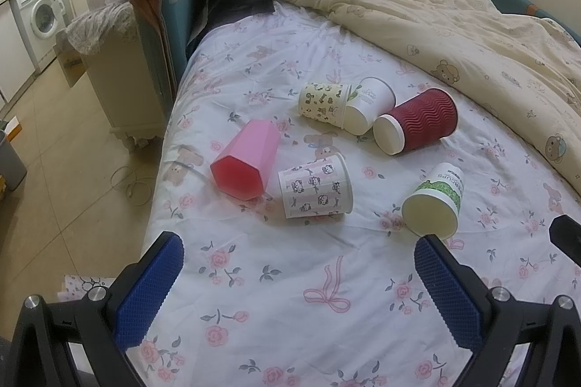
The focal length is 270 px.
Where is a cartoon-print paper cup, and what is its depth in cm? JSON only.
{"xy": [317, 187], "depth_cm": 27.4}
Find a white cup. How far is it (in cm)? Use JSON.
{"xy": [371, 97], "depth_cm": 38.6}
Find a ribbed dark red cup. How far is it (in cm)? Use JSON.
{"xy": [428, 117], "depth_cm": 36.3}
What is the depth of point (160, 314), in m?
0.201
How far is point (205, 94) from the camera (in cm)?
41.9
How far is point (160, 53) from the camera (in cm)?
44.1
